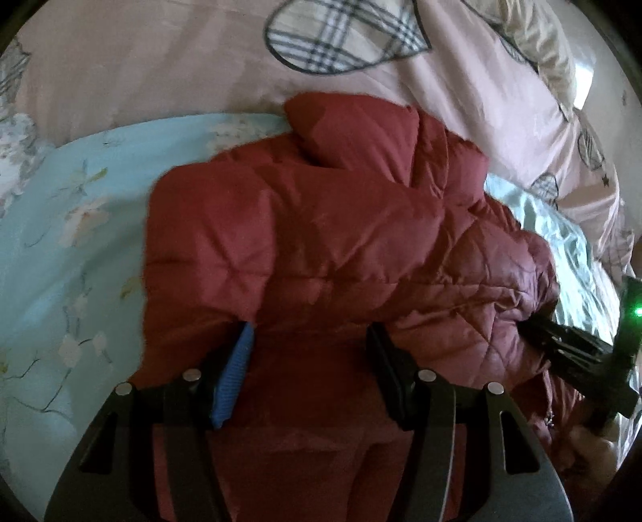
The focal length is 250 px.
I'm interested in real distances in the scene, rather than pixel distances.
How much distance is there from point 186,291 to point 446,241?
14.7 cm

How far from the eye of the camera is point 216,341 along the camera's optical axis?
10.8cm

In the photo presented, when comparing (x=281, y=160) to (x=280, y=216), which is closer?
(x=280, y=216)

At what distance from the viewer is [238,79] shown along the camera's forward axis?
214 mm

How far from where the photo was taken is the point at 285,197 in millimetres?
125

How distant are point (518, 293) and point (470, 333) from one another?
0.224 feet

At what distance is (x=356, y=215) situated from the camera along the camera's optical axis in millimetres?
126

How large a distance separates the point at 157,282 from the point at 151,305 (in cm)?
1.2

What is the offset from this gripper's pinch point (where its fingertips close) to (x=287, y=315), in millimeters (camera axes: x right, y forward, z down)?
(-11, -8, -8)

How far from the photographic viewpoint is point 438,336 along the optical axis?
0.124m

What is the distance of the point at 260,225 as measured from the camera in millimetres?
119

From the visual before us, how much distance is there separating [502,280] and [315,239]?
13.9cm

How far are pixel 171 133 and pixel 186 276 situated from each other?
21.9 centimetres

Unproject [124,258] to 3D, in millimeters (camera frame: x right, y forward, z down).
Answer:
(-165, 177, -4)

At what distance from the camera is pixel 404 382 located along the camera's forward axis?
0.241 feet

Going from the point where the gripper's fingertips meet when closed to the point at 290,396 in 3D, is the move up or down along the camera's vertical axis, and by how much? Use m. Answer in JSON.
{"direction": "down", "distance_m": 0.024}

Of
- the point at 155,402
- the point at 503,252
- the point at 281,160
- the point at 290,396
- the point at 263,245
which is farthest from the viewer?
the point at 281,160

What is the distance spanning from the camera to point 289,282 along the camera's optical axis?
0.400ft

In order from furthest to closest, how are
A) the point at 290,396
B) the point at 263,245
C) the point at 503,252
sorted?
1. the point at 503,252
2. the point at 263,245
3. the point at 290,396

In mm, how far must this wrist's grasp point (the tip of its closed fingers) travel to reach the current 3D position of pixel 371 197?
80

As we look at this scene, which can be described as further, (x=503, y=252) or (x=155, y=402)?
(x=503, y=252)

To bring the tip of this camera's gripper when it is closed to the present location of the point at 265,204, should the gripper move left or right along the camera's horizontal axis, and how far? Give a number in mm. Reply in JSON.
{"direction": "left", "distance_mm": 22}

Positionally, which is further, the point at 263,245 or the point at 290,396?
the point at 263,245

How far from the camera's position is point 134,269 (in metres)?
0.176

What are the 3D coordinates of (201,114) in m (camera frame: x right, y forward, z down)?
(-0.132, 0.242, -0.180)

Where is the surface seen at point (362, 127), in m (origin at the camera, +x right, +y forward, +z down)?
(0.049, 0.201, -0.126)

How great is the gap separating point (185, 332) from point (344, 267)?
8.4cm
